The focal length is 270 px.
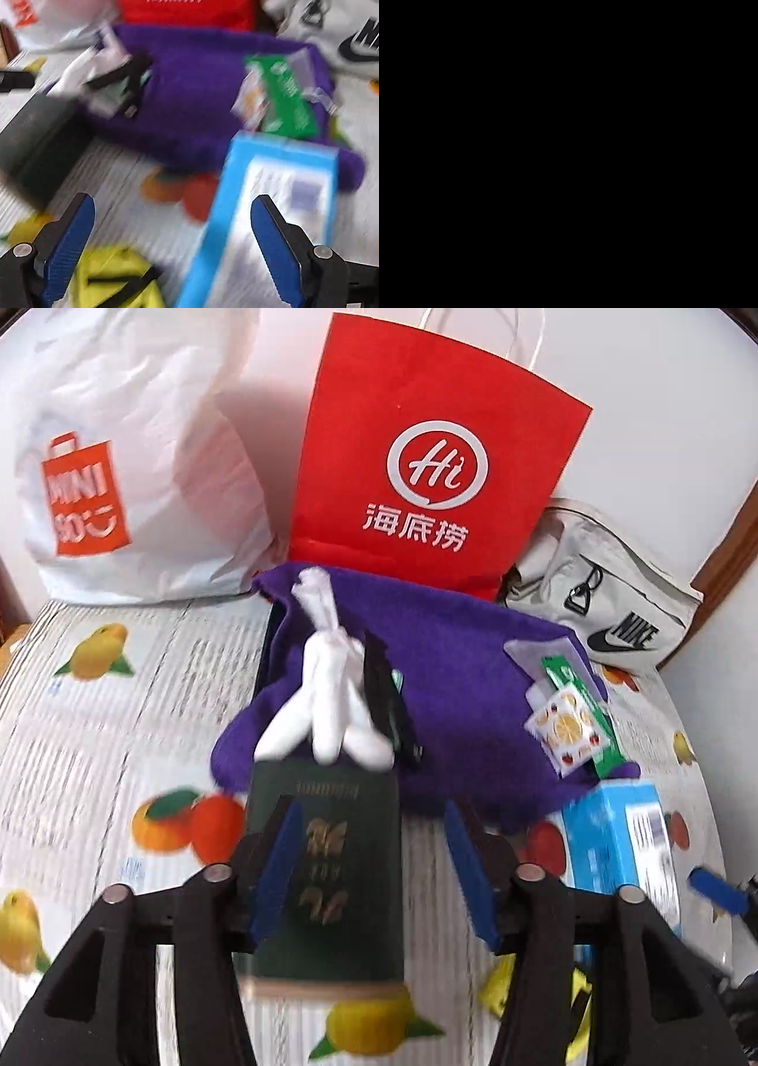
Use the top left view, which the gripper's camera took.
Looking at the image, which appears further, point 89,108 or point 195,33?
point 195,33

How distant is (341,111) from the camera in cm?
29.5

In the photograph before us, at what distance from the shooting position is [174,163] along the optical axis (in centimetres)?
26.2

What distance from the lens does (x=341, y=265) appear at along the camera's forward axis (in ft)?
0.23

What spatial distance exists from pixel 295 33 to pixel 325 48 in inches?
1.88

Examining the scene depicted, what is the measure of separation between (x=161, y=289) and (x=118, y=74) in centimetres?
25.7

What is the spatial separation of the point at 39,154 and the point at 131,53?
0.795 feet

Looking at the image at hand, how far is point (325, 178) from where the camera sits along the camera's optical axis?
0.18 m

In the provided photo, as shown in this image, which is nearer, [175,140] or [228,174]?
[228,174]

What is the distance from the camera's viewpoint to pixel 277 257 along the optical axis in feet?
0.28

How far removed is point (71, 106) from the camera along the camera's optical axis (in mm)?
257

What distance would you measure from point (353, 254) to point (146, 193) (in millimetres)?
206

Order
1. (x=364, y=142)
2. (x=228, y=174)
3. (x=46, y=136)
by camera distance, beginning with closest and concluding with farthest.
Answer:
1. (x=228, y=174)
2. (x=46, y=136)
3. (x=364, y=142)

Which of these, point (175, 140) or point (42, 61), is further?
point (42, 61)

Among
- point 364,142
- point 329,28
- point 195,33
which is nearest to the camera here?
point 364,142

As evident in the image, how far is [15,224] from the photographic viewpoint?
0.791 feet

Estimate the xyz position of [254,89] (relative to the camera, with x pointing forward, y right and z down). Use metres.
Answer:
(0.252, 0.065, -0.062)

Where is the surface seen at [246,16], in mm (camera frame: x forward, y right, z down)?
(346, 87, -199)

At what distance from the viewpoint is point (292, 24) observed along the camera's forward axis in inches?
12.83

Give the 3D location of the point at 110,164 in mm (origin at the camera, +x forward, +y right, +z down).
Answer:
(280, -85, 12)

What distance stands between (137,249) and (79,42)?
381 millimetres

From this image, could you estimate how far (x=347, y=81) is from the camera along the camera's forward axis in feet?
1.07

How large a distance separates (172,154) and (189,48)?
0.21 metres
